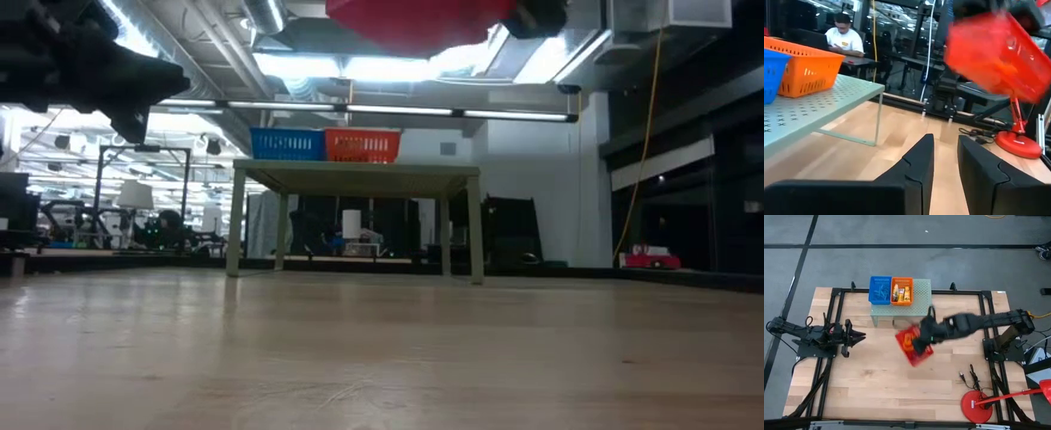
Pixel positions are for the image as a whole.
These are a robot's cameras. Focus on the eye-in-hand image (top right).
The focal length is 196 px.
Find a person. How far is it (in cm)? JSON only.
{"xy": [845, 33], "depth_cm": 257.8}
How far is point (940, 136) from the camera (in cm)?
67.0
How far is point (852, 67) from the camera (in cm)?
211.1
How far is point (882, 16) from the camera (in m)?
2.993
